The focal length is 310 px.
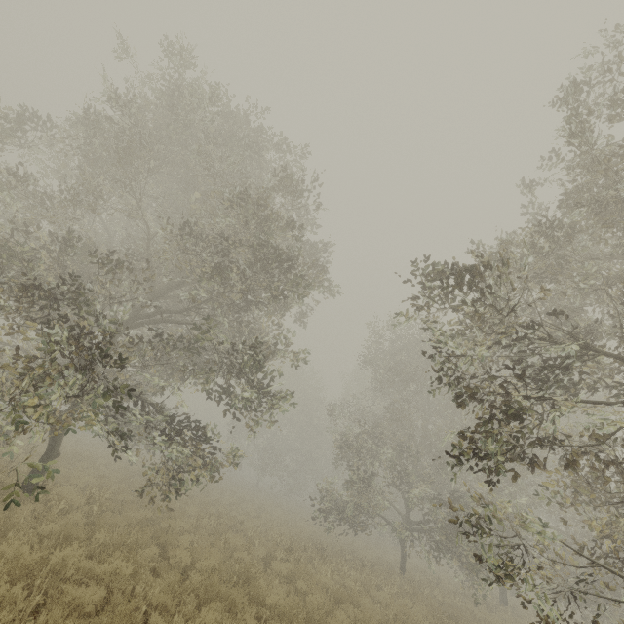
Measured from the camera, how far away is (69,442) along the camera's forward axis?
835 inches

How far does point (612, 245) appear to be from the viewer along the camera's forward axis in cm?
649

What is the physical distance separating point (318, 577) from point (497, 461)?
8.55 meters

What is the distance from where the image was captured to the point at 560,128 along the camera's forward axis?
5820mm

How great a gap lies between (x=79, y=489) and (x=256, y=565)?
6.78 metres

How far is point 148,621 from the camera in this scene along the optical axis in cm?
524

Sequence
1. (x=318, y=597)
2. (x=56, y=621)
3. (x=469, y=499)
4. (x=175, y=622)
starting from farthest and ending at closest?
(x=469, y=499), (x=318, y=597), (x=175, y=622), (x=56, y=621)

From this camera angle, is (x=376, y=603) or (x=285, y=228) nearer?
(x=285, y=228)

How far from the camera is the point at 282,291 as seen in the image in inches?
356

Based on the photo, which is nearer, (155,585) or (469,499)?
(155,585)

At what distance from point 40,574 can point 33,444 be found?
42.3 ft

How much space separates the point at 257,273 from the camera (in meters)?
9.00

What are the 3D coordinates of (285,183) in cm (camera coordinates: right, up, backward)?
(-85, 406, -988)

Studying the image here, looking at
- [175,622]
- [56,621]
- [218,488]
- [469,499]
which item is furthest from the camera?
[218,488]

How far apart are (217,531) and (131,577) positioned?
5.37 m

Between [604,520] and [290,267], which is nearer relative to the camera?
[604,520]

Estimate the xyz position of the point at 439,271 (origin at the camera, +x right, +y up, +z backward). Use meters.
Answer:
(2.35, 0.75, -5.77)

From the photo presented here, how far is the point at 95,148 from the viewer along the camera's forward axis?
36.6ft

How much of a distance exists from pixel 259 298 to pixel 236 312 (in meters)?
2.65

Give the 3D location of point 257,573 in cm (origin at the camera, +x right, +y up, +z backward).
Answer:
(-148, -716, -854)

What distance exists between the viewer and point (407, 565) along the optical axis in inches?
789
